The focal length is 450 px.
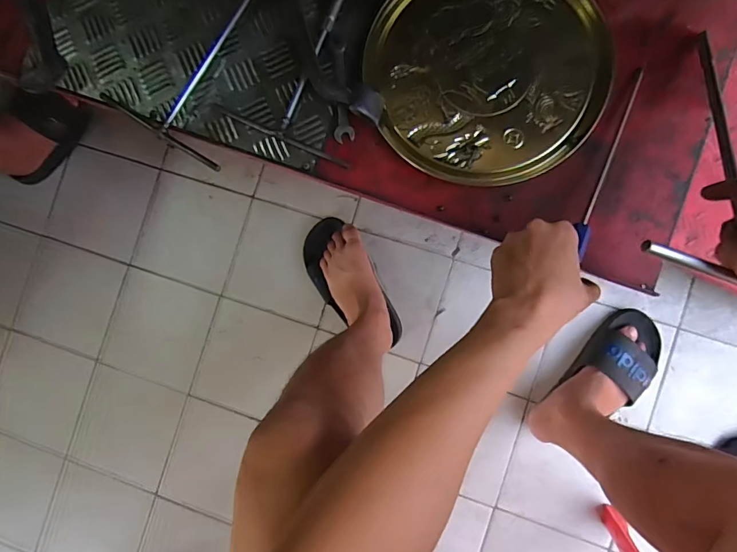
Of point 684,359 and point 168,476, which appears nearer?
point 684,359

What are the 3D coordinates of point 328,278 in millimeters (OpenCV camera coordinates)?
(-72, 4, 795)

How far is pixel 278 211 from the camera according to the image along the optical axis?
86.0 cm

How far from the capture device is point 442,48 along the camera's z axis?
505 mm

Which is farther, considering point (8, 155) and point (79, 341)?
point (79, 341)

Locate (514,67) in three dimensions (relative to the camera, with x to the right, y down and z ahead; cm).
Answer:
(16.2, -23.1, 49.5)

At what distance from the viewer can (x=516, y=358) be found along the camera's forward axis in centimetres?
31.2

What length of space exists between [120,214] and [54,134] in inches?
7.28

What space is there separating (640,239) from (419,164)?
0.816 feet

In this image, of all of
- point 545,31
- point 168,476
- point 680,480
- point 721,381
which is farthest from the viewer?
point 168,476

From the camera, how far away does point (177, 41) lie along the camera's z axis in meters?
0.549

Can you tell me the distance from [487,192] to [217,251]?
1.892 feet

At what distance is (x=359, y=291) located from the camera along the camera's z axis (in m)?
0.745

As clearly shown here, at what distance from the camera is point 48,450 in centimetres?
87.7

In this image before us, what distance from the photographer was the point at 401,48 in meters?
0.510

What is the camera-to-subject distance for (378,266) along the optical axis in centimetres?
82.1

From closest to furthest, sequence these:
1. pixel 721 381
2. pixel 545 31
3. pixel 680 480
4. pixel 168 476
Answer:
pixel 680 480
pixel 545 31
pixel 721 381
pixel 168 476

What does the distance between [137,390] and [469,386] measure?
77.4cm

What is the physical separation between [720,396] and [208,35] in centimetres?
95.1

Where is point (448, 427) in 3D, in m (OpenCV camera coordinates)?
(0.050, 0.095, 0.280)

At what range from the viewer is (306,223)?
84.9cm

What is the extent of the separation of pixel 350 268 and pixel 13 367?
731 millimetres

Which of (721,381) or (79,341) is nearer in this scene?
(721,381)
